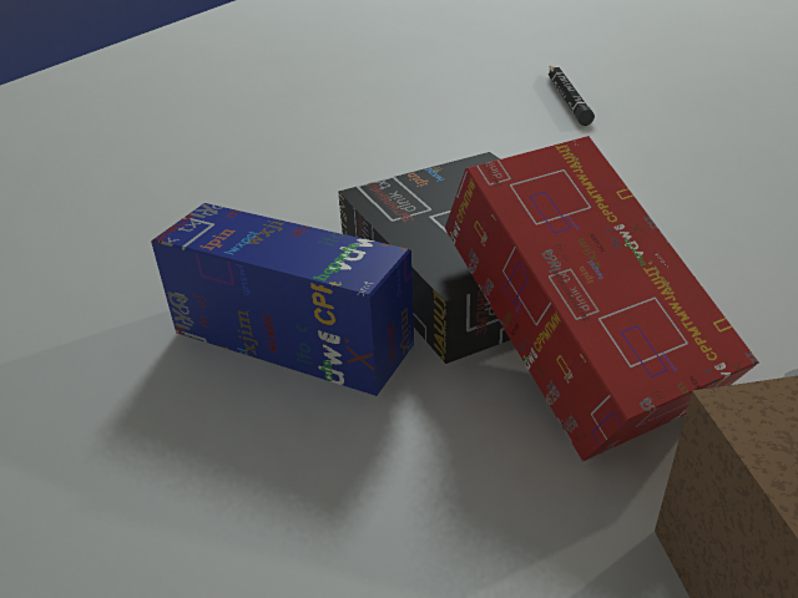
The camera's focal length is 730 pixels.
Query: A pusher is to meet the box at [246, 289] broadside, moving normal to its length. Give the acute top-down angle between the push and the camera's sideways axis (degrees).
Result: 63°
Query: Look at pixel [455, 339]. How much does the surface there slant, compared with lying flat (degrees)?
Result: 90°
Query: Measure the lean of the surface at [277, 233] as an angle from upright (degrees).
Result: 90°
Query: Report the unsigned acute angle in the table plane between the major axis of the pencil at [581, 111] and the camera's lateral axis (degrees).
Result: 86°
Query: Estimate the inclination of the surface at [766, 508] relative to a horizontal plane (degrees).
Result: 89°
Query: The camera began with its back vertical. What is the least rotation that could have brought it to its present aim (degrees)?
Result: 36°
